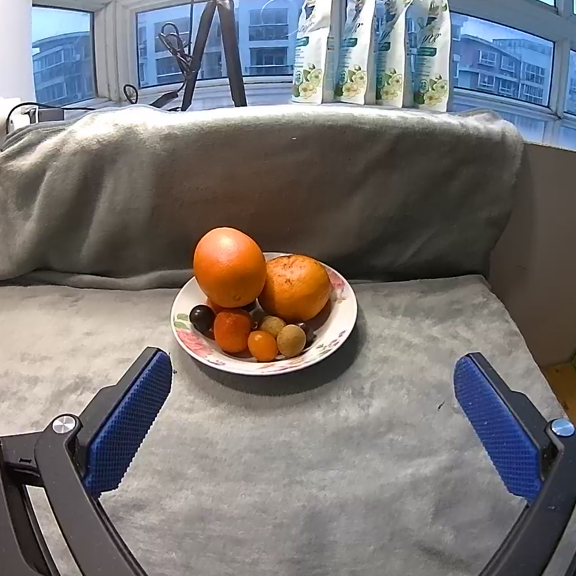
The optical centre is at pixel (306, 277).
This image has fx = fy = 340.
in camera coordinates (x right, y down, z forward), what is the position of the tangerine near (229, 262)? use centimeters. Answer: (-6.7, 0.5, 27.6)
